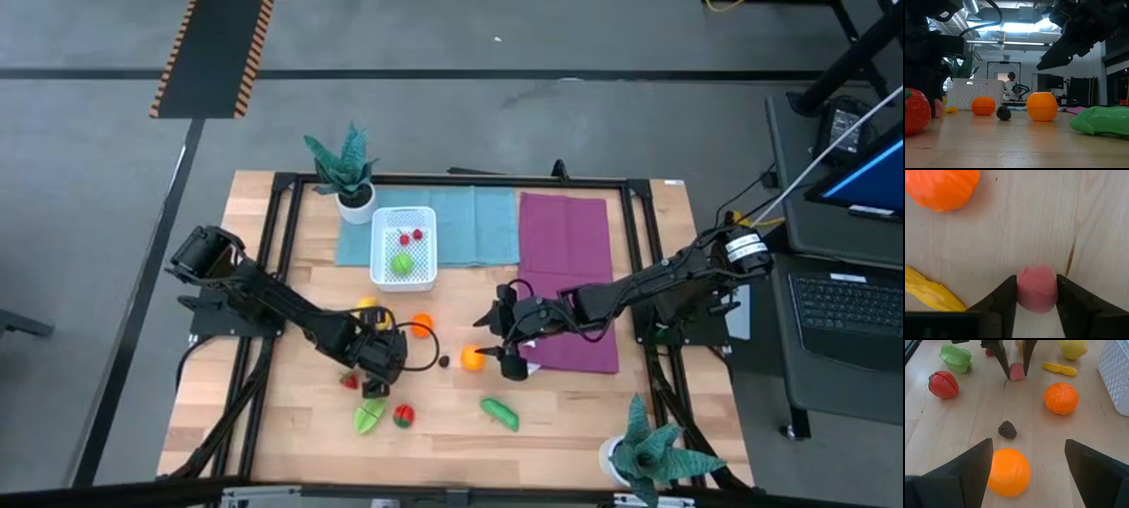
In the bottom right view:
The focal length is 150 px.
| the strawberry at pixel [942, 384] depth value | 24.6 cm |
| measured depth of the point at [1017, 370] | 27.3 cm |
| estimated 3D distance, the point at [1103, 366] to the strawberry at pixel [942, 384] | 27.8 cm |
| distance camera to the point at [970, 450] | 8.4 cm |
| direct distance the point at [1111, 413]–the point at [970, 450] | 23.8 cm |
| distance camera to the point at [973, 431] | 23.5 cm |
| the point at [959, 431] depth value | 23.5 cm |
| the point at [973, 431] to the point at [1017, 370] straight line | 13.3 cm |
